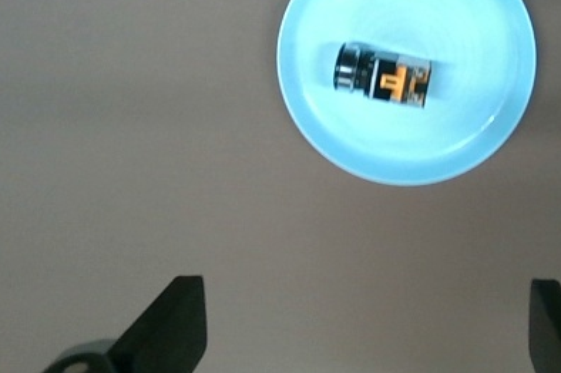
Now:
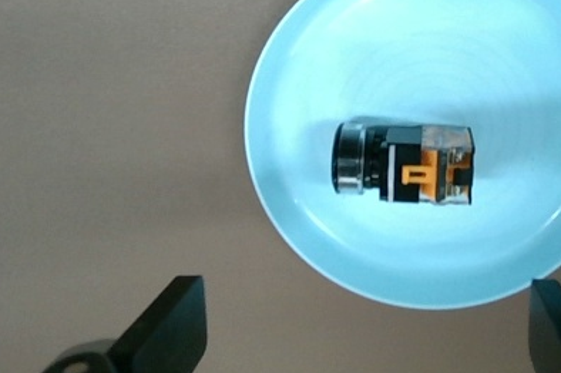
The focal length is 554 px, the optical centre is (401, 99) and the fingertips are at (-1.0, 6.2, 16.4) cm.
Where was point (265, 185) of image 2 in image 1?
[286, 81]
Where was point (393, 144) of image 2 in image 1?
[378, 59]
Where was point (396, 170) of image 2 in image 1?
[377, 77]
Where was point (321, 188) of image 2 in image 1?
[324, 87]
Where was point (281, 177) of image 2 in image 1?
[297, 76]
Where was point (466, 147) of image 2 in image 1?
[425, 69]
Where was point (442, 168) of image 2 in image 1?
[408, 80]
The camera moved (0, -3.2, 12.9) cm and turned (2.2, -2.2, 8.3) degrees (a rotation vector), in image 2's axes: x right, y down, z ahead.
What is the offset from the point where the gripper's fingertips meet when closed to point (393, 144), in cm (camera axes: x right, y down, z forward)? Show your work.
In image 1: (378, 59)
Lens distortion: small
Without the rotation = (378, 59) rotated by (-2.2, 2.2, -8.3) degrees = (395, 82)
Disparity in y = 82 - 144 = -62 px
Pixels from centre = 82 - 99 = -17 px
Depth = (focal length × move down - pixels from centre × move ahead) / disparity = (554 × (-3.2) - (-17) × 12.9) / (-62) = (-1772.8 - (-219.3)) / (-62) = -1553.5 / (-62) = 25.1 cm
Right of the camera = (x - centre x) × depth / focal length = (393 - 401) × 25.1 / 554 = -0.4 cm
Down from the camera = (y - centre y) × depth / focal length = (144 - 99) × 25.1 / 554 = 2.0 cm
From the fingertips = (right, down, depth) - fingertips = (-0.4, 2.0, 25.1) - (-1.0, 6.2, 16.4) = (0.6, -4.2, 8.7) cm
Between the fingers? no
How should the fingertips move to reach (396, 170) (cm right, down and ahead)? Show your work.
In image 1: (377, 77)
Lens distortion: small
Without the rotation = (377, 77) rotated by (-2.2, 2.2, -8.3) degrees = (397, 100)
Disparity in y = 100 - 170 = -70 px
Pixels from centre = 100 - 99 = 1 px
Depth = (focal length × move down - pixels from centre × move ahead) / disparity = (554 × (-3.2) - 1 × 12.9) / (-70) = (-1772.8 - 12.9) / (-70) = -1785.7 / (-70) = 25.5 cm
Right of the camera = (x - centre x) × depth / focal length = (396 - 401) × 25.5 / 554 = -0.2 cm
Down from the camera = (y - centre y) × depth / focal length = (170 - 99) × 25.5 / 554 = 3.3 cm
From the fingertips = (right, down, depth) - fingertips = (-0.2, 3.3, 25.5) - (-1.0, 6.2, 16.4) = (0.8, -2.9, 9.1) cm
Between the fingers? no
